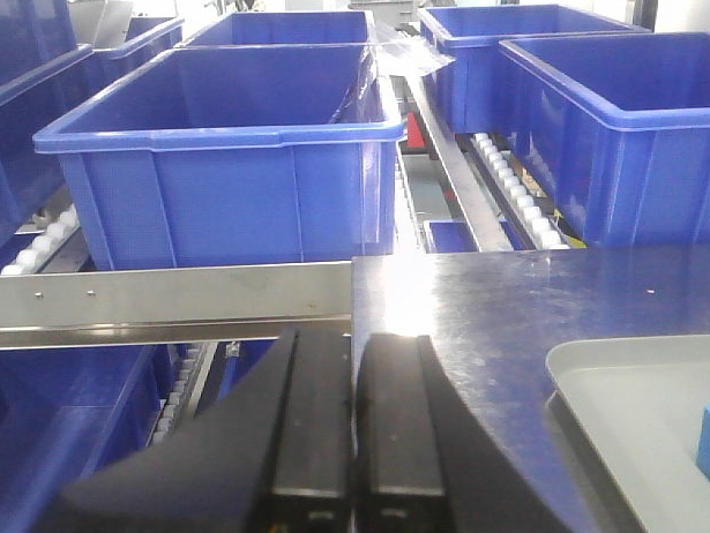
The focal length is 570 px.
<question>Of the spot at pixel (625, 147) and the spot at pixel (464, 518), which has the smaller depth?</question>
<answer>spot at pixel (464, 518)</answer>
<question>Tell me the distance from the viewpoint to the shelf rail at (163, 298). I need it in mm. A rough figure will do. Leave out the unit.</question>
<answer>610</answer>
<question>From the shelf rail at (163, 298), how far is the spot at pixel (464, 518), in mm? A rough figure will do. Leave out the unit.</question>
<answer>582</answer>
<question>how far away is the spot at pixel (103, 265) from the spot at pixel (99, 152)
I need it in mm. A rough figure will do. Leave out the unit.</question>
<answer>134</answer>
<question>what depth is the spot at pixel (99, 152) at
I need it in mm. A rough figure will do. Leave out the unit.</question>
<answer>534</answer>
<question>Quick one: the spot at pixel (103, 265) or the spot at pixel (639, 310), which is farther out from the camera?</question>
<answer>spot at pixel (103, 265)</answer>
